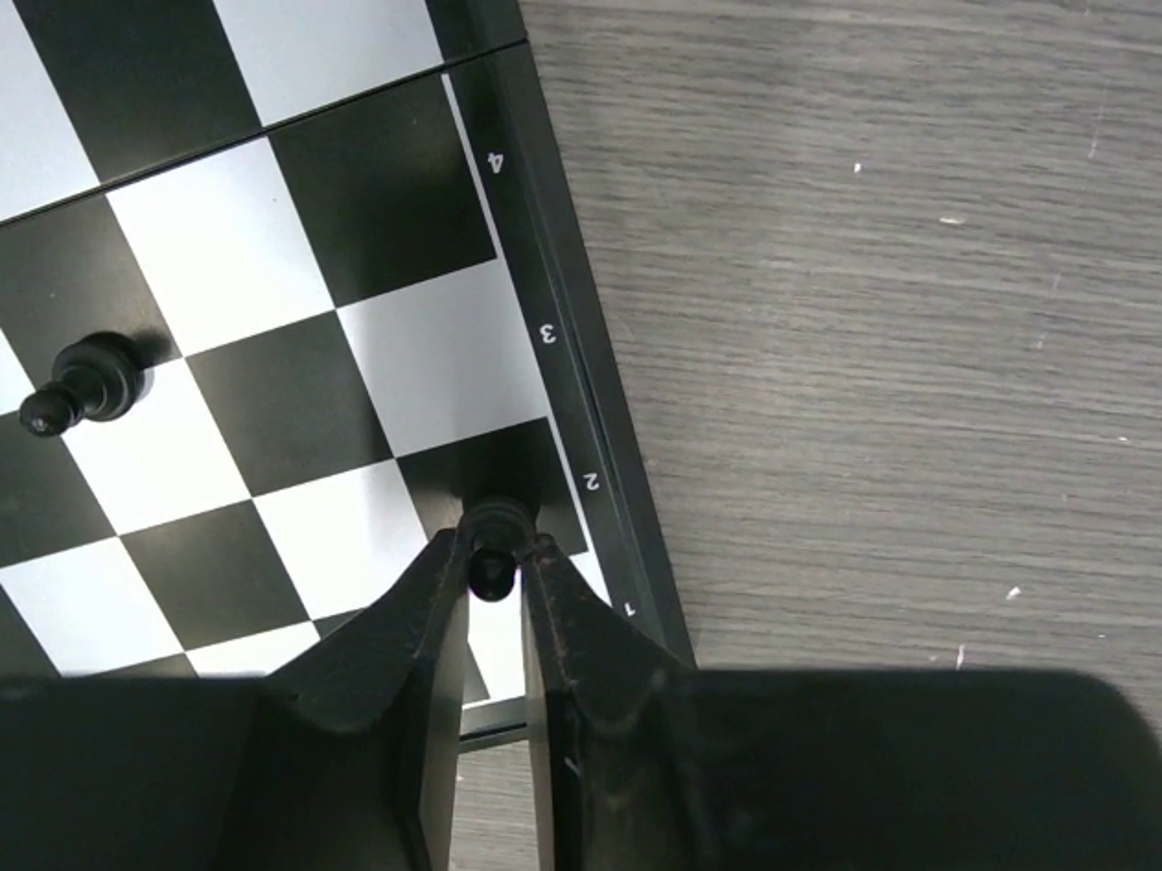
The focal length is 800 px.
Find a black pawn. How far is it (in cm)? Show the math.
Pixel: (94, 387)
Endpoints: (21, 417), (137, 360)
Size in the image = sqrt((137 - 21)^2 + (417 - 360)^2) = 129 px
Real size: about 2.3 cm
Depth = focal length * real size / size in the image = 800 * 2.3 / 129 = 14.3 cm
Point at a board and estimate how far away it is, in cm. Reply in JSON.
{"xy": [247, 183], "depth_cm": 13.9}
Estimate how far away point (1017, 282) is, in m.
0.157
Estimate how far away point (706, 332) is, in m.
0.164
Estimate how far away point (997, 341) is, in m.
0.162
